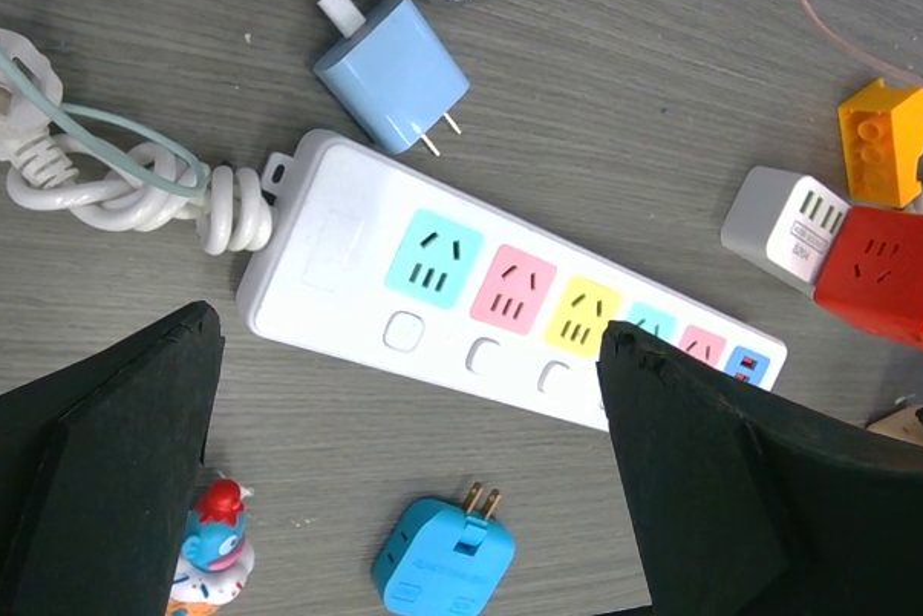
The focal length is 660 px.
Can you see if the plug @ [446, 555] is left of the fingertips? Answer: No.
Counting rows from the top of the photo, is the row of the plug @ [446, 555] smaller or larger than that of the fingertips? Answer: Larger.
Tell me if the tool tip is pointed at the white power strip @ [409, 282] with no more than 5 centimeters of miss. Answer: No.
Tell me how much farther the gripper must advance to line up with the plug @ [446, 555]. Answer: 0.012 meters.
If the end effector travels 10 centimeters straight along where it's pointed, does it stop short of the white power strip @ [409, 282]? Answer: No.
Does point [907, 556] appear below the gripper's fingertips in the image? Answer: Yes.
